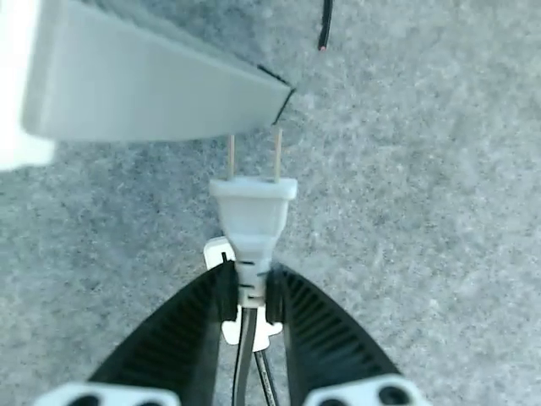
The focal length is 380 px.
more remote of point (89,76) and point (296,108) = Point (296,108).
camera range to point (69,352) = 0.17 metres.
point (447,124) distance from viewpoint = 0.21 metres.
